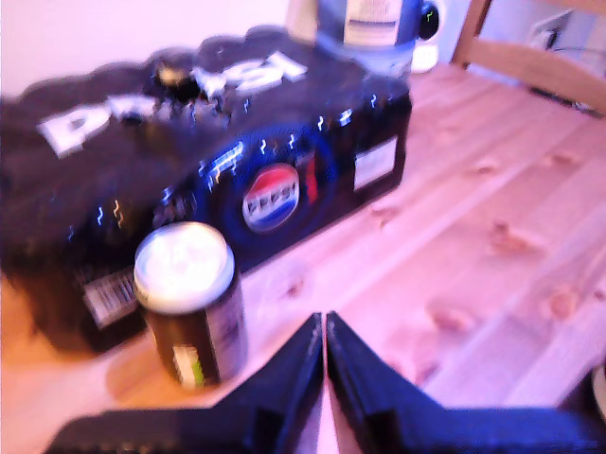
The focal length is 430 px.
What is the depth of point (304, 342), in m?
0.108
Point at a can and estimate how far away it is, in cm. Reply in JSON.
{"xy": [187, 290], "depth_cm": 24.3}
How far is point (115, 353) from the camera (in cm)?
33.7
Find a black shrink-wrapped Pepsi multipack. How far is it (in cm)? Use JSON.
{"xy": [294, 141], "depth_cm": 36.0}
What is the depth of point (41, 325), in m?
0.302
